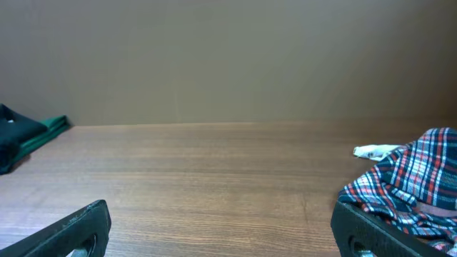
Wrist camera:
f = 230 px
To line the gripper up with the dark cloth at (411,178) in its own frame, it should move 262 millimeters right and 130 millimeters down.
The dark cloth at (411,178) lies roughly 353 millimeters from the fingertips.
